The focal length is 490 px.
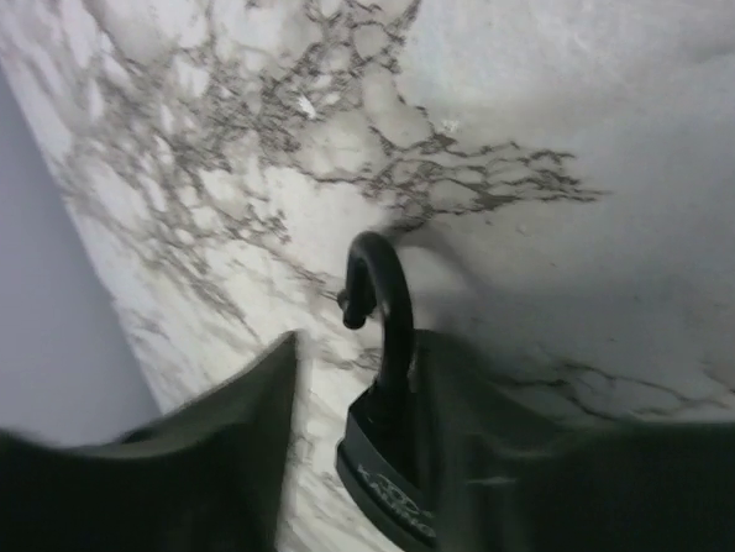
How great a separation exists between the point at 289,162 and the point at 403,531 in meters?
0.121

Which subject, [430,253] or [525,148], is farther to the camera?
[430,253]

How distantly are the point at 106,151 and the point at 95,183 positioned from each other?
2.83 inches

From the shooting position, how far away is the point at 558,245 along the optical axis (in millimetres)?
105

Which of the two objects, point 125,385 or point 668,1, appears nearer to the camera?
point 668,1

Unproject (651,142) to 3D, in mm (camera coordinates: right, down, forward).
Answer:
(50, -23, 83)

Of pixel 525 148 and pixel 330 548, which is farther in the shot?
pixel 330 548

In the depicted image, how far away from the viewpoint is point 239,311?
26.6 cm

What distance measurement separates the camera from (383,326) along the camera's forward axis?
126 mm

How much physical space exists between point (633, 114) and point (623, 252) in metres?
0.027

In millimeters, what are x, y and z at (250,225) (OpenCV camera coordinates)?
(-51, -22, 212)

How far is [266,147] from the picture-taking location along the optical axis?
176mm

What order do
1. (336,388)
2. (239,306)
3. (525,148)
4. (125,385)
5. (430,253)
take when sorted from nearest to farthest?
(525,148)
(430,253)
(336,388)
(239,306)
(125,385)

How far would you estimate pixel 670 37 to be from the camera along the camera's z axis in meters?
0.075

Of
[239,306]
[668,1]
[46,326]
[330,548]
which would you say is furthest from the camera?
[46,326]

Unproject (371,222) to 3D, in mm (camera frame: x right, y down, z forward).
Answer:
(1, -16, 150)

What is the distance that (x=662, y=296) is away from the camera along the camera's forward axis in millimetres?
92

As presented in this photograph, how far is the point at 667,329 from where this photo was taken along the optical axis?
3.72 inches

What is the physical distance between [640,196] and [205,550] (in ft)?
0.304

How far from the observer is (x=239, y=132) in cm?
18.6

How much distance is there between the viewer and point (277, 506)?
3.98 inches

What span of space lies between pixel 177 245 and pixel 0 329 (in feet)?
1.249

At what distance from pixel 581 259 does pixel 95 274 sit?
0.610m
